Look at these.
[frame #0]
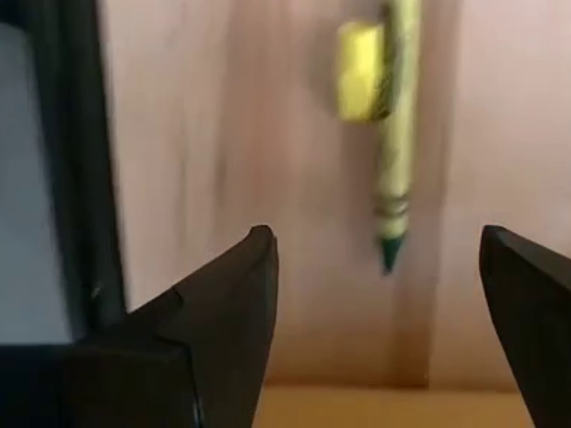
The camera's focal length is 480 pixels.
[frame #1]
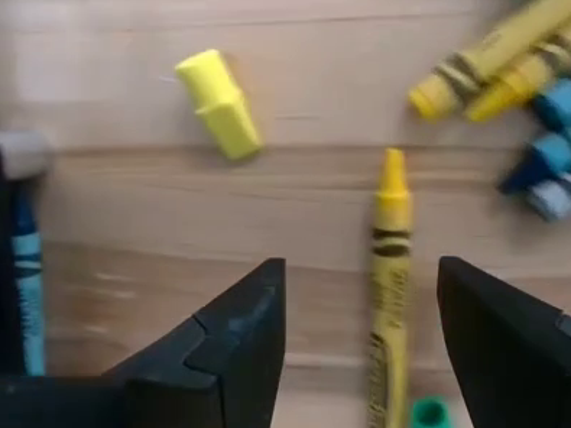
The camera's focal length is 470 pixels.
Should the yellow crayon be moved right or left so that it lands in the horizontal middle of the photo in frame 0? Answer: Left.
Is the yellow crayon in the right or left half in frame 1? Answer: Right.
